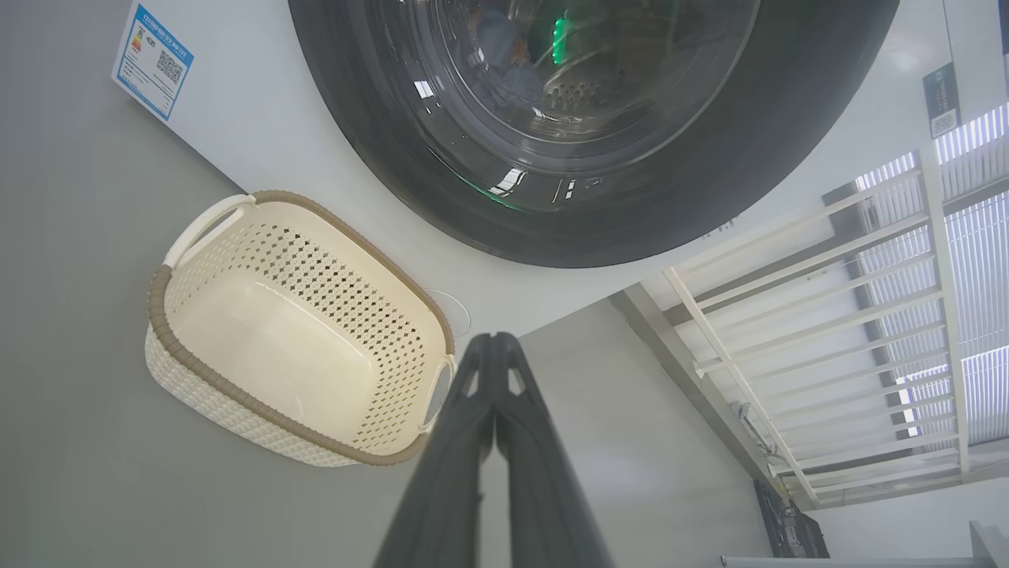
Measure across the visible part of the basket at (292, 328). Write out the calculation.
Actual span ≈ 28.3 cm
Edge pixels: (167, 254), (427, 408)
Span in pixels = sqrt((427 - 167)^2 + (408 - 254)^2) = 302 px
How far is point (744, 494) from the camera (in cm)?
167.2
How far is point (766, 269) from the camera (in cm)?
141.1
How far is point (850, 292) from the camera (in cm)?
133.9
